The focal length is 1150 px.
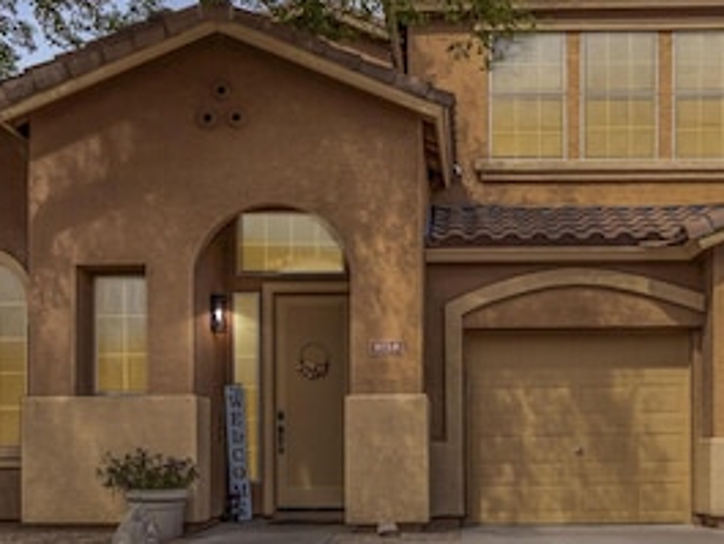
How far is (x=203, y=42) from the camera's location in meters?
13.9

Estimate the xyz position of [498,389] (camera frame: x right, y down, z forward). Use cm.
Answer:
(168, 145, 1406)

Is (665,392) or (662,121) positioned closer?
(665,392)

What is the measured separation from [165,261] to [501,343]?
4.06 m

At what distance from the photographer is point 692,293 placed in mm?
13526

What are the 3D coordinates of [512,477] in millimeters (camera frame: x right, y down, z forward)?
(1837, 2516, 13953)

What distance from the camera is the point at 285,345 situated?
50.2ft

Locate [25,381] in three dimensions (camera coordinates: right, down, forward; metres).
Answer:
(-3.96, 1.33, 14.66)

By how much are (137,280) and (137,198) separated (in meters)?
1.03

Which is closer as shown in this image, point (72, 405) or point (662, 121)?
point (72, 405)

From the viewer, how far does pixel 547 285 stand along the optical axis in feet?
45.2

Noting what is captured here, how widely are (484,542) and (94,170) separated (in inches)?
244

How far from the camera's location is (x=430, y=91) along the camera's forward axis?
43.5ft

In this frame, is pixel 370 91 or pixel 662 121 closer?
pixel 370 91

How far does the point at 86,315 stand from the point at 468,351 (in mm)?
4499

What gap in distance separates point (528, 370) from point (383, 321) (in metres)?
2.00

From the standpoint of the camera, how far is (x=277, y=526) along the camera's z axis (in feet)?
46.6

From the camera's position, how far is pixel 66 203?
46.0 feet

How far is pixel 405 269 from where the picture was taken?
43.9 ft

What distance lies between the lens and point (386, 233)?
44.1ft

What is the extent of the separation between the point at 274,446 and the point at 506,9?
626 centimetres
